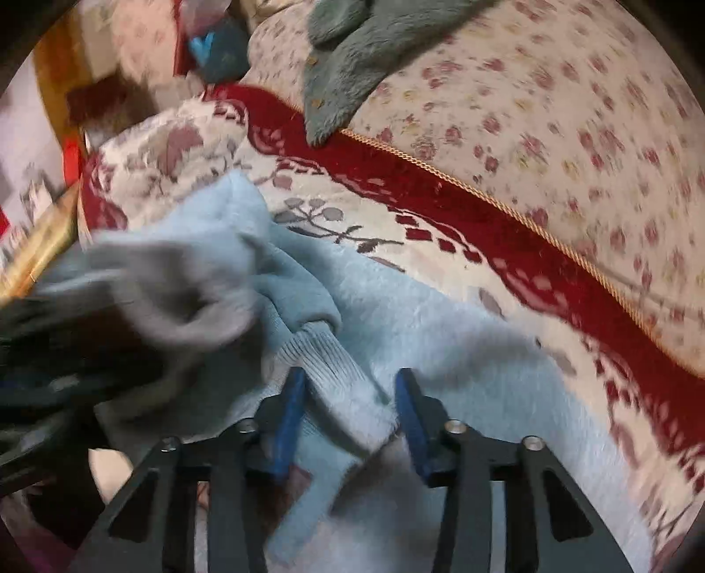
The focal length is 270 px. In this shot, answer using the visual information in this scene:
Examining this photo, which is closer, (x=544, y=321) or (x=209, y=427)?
(x=209, y=427)

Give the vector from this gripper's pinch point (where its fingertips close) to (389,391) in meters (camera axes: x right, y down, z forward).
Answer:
(0.018, 0.004, -0.008)

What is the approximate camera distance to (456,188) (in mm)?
320

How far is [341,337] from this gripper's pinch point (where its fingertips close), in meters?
0.023

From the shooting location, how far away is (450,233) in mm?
292

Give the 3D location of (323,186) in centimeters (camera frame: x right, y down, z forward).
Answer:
(-3.5, -16.2, 34.8)

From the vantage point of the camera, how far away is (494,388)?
4.66 inches

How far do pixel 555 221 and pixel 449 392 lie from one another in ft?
0.927

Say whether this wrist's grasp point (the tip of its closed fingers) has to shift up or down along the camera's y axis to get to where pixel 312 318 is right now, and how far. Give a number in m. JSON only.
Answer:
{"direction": "up", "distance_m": 0.030}

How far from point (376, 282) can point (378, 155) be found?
30.9 cm

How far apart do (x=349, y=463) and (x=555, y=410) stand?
0.363 ft

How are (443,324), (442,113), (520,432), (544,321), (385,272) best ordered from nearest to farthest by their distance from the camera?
(520,432) → (443,324) → (385,272) → (544,321) → (442,113)

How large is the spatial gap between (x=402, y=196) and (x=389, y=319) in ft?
0.872

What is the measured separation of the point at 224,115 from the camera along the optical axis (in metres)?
0.433

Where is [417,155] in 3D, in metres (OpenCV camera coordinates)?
(0.102, -0.217, 0.343)

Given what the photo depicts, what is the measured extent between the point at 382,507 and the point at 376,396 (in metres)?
0.053

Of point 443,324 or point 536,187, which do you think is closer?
point 443,324

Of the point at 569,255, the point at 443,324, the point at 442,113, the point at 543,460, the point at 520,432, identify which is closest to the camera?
the point at 543,460

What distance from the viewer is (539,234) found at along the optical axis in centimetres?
26.6

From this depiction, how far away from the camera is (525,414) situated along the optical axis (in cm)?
10.7

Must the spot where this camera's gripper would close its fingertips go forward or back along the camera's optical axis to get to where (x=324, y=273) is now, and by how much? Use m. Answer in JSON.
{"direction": "forward", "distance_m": 0.037}

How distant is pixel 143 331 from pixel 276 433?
0.056 m

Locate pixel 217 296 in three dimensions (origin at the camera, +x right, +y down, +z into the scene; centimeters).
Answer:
(-5.4, -0.3, 10.2)

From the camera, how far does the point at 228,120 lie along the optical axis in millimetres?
434

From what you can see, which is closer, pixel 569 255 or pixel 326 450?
pixel 326 450

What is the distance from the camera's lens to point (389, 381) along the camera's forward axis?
12.5 cm

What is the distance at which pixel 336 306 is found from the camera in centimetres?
14.1
